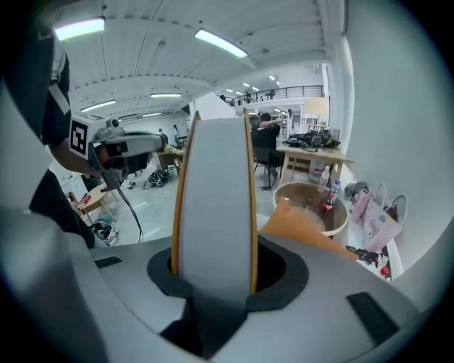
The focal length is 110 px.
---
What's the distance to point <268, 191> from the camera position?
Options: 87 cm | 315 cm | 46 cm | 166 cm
166 cm
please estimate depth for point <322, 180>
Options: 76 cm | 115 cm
76 cm
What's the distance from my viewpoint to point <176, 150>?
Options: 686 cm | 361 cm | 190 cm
190 cm
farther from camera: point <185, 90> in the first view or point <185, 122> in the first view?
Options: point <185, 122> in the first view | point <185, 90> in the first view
point <185, 122> in the first view
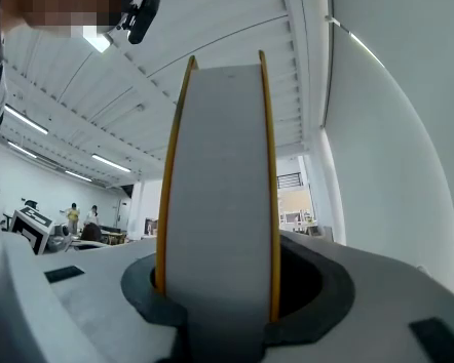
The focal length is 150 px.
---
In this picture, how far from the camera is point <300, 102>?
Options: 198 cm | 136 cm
198 cm
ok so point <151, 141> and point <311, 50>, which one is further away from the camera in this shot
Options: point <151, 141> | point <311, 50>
point <151, 141>
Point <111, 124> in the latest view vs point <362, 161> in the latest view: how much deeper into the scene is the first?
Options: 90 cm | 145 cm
145 cm
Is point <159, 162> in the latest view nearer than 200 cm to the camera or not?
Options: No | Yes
No
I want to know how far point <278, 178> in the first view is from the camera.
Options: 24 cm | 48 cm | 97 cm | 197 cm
197 cm
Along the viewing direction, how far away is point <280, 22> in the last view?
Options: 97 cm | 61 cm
97 cm
